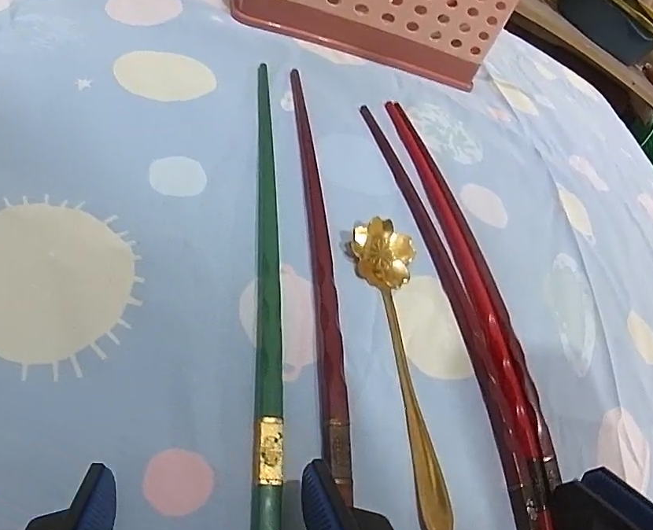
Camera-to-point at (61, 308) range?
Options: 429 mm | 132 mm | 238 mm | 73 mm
132 mm
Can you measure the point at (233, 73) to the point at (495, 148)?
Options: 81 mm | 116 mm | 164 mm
164 mm
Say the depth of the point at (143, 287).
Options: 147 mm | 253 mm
147 mm
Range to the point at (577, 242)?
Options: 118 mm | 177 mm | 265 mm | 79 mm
265 mm
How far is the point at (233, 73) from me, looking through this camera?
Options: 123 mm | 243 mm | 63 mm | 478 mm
243 mm
